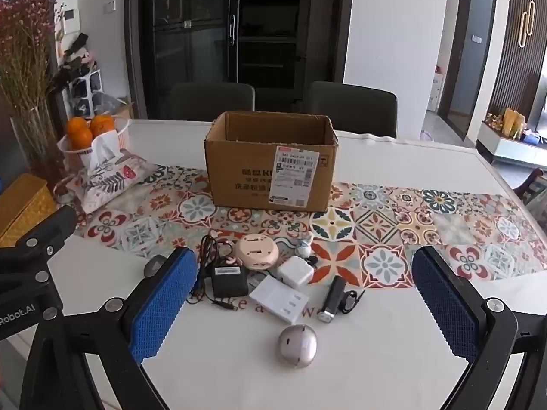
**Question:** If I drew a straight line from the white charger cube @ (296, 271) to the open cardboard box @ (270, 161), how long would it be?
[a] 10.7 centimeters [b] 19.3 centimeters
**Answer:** [b] 19.3 centimeters

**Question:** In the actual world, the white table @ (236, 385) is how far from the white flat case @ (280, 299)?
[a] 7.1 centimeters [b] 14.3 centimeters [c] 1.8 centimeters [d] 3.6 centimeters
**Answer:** [b] 14.3 centimeters

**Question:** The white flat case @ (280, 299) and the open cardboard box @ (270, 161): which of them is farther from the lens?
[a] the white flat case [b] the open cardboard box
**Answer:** [b] the open cardboard box

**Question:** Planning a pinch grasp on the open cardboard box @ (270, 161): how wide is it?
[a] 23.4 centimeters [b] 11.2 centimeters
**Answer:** [a] 23.4 centimeters

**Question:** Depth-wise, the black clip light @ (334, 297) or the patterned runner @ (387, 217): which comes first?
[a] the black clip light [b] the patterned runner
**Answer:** [a] the black clip light

